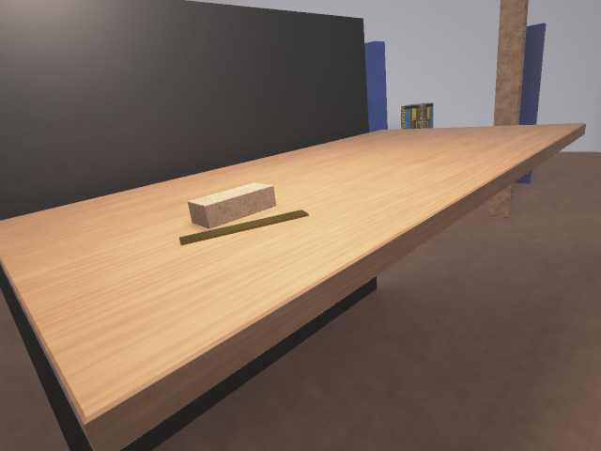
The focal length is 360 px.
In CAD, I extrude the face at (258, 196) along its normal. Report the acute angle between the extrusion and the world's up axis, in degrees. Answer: 90
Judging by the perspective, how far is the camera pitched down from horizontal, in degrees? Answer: 19
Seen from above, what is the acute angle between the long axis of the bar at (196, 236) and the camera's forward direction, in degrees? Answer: 70
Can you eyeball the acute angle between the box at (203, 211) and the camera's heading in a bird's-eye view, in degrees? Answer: 49
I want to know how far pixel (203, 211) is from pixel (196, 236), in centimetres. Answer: 4
